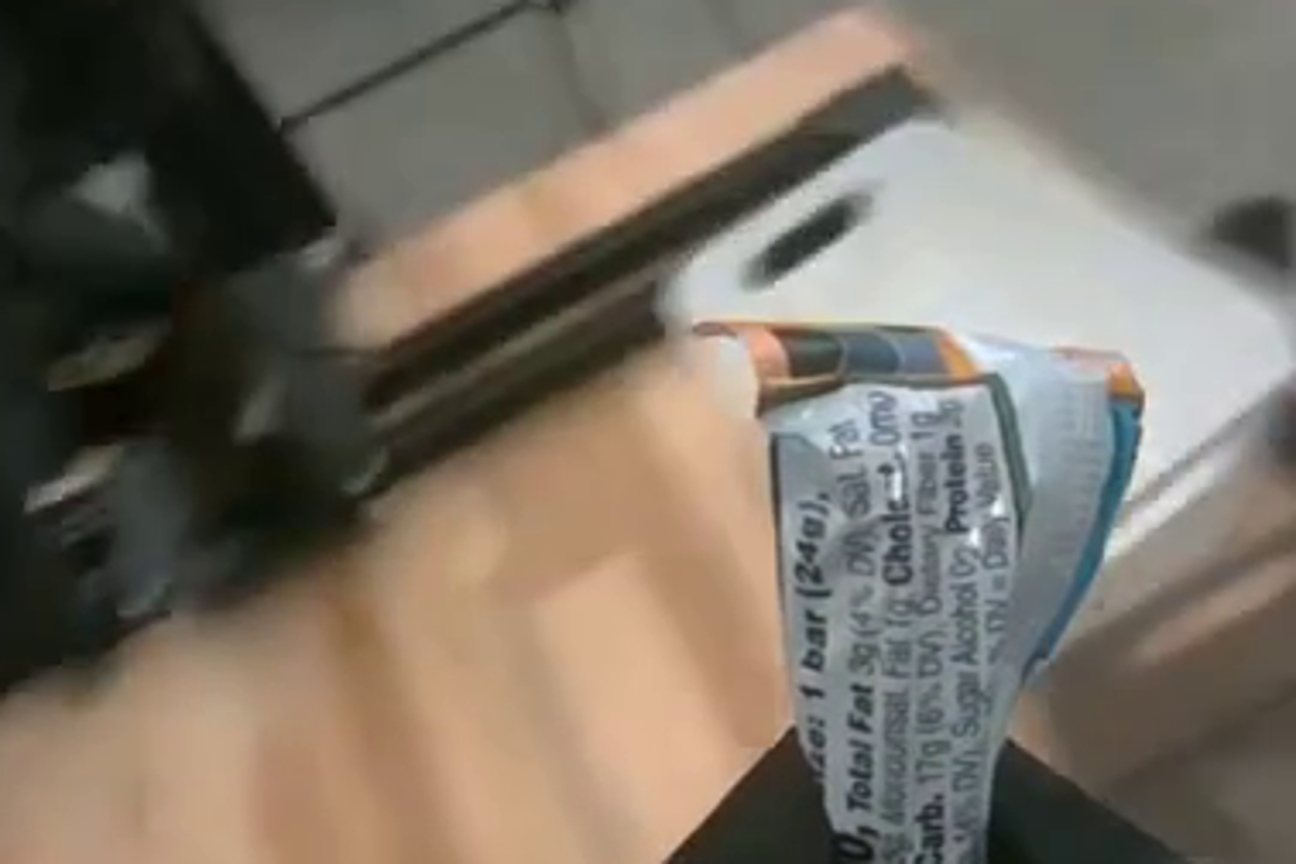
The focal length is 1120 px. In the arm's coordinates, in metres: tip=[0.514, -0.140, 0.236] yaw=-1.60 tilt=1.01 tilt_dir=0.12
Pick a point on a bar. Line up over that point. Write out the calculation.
Bar: at (934, 570)
Where the gripper would land: (889, 764)
Gap right in the picture ≈ 0.008 m
Gap up in the picture ≈ 0.000 m
Picture right, in the arm's axes = (cos(yaw), sin(yaw)) = (cos(-1.60), sin(-1.60)) = (-0.029, -1.000)
Picture up, in the arm's axes = (-sin(yaw), cos(yaw)) = (1.000, -0.029)
Move = gap right × picture right + gap up × picture up = 0.008 × (-0.029, -1.000) + 0.000 × (1.000, -0.029) = (0.000, -0.008) m
Target = tip + move = (0.514, -0.140) + (0.000, -0.008) = (0.514, -0.148) m
Distance to move = √(0.000² + (-0.008)²) = 0.008 m
Lined up before moving (within 0.02 m)? 0.008 < 0.02, so yes
